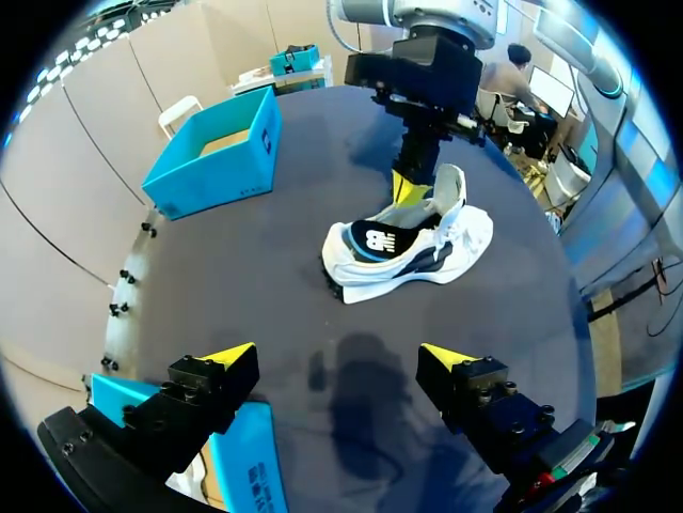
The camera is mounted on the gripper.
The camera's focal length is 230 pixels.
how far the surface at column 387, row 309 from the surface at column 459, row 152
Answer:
46.2 centimeters
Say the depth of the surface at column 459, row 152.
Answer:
48.3 centimeters
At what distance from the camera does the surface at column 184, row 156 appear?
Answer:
51.3 centimeters
